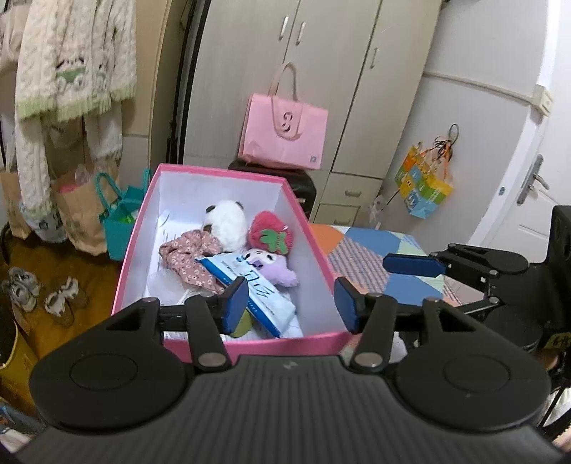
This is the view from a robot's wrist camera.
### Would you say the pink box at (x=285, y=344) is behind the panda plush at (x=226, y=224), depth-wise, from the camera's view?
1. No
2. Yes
1. No

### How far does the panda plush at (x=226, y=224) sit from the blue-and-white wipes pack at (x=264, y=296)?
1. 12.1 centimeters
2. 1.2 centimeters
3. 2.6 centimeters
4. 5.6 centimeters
1. 12.1 centimeters

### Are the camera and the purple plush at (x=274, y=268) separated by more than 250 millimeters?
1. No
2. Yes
2. Yes

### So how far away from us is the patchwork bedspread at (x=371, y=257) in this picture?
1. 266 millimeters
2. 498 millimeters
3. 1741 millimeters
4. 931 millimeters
2. 498 millimeters

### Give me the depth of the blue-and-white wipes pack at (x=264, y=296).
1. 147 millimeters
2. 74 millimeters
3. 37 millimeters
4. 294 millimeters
4. 294 millimeters

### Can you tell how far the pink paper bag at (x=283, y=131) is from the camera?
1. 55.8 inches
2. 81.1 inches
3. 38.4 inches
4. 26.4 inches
3. 38.4 inches

